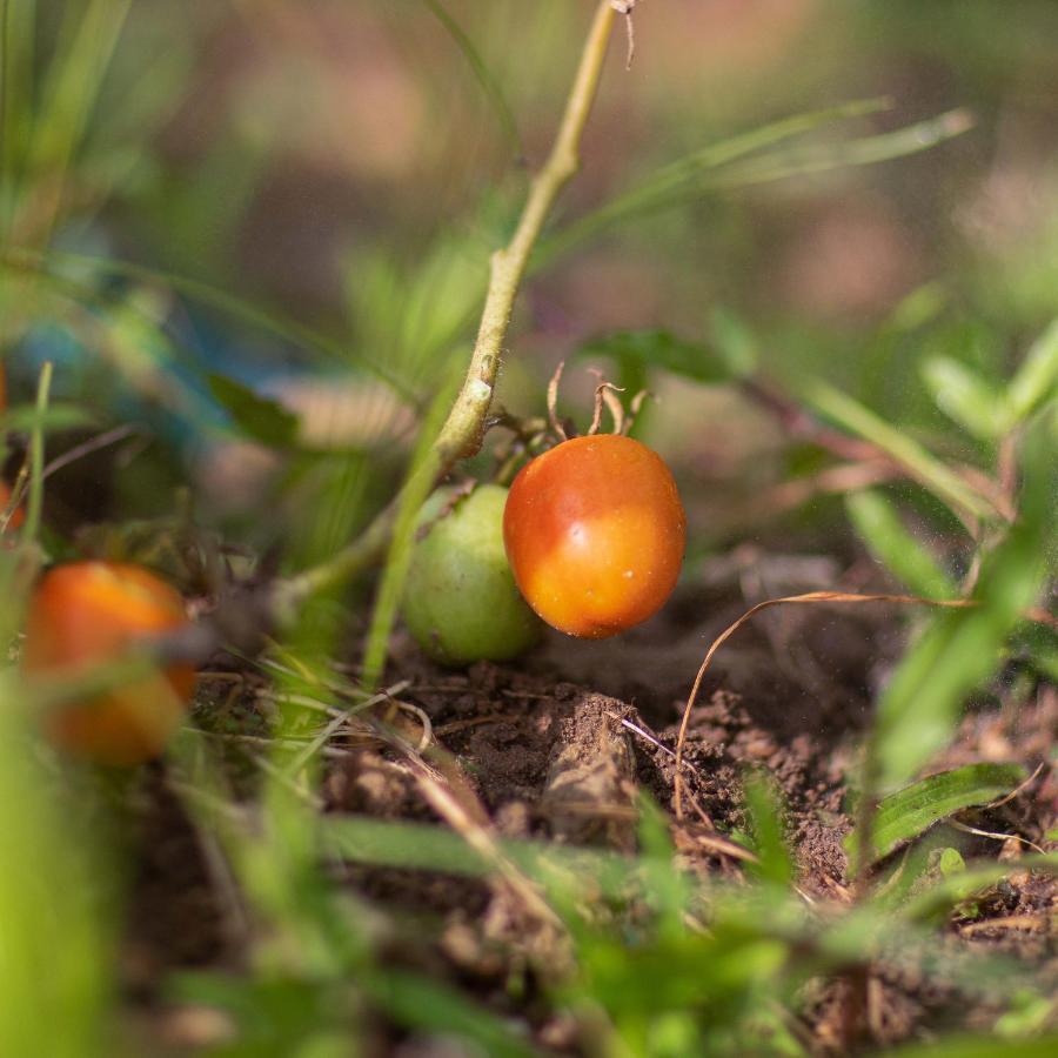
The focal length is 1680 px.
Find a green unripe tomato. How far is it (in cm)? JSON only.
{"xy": [468, 586], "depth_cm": 38.0}
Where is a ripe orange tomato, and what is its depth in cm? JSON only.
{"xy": [102, 635], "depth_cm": 30.2}
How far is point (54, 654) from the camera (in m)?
0.300
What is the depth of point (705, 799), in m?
0.350
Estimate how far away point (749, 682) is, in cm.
41.2
